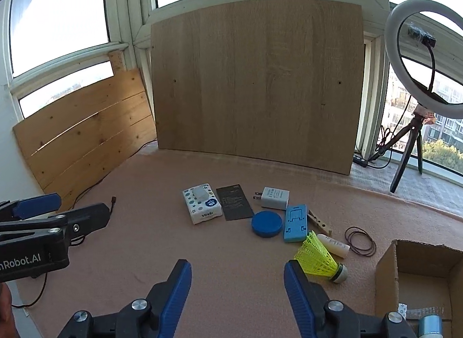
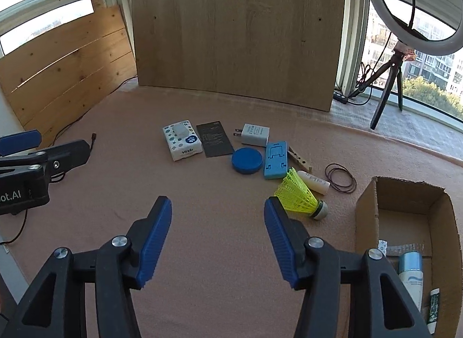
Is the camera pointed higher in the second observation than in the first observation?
no

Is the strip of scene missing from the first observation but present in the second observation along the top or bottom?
bottom

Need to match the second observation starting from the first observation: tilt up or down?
down

